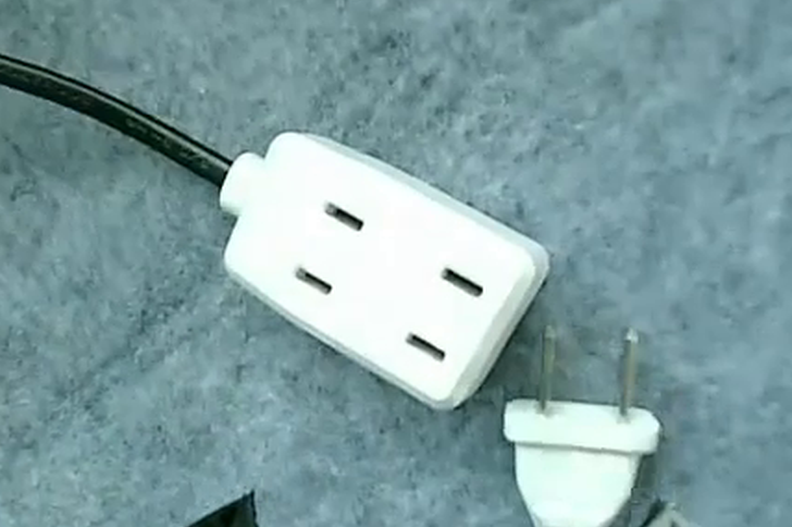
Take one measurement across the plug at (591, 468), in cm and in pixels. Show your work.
Physical size ≈ 2.1 cm
Edge pixels: (517, 480), (641, 460)
Size in pixels = √((641 - 517)² + (480 - 460)²) = 126 px
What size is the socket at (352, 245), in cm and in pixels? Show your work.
Physical size ≈ 5.7 cm
Edge pixels: (229, 172), (507, 339)
Size in pixels = √((507 - 229)² + (339 - 172)²) = 324 px
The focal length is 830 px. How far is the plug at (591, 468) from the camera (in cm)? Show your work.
Depth = focal length · physical size / size in pixels = 830 · 2.1 / 126 = 13.8 cm
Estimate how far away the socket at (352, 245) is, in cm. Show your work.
Depth = focal length · physical size / size in pixels = 830 · 5.7 / 324 = 14.6 cm
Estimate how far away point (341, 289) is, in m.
0.14
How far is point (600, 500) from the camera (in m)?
0.14
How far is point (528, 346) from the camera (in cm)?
15.0
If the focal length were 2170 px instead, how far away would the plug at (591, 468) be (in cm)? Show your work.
Depth = focal length · physical size / size in pixels = 2170 · 2.1 / 126 = 36.2 cm
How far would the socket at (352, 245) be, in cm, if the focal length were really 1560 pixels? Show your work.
Depth = focal length · physical size / size in pixels = 1560 · 5.7 / 324 = 27.4 cm
